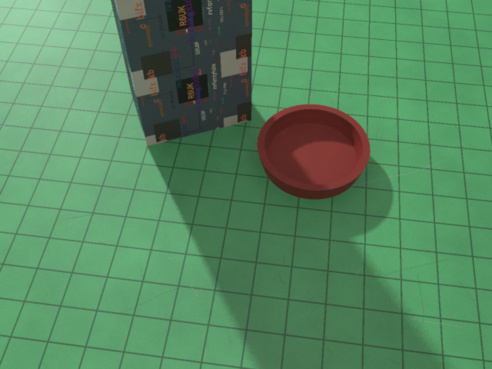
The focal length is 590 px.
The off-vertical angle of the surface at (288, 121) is 13 deg.
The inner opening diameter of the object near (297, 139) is 0.063m.
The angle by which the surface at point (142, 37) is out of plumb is 0 deg.
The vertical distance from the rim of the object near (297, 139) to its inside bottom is 0.011m.
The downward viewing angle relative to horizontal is 54 deg.
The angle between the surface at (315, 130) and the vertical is 90 deg.
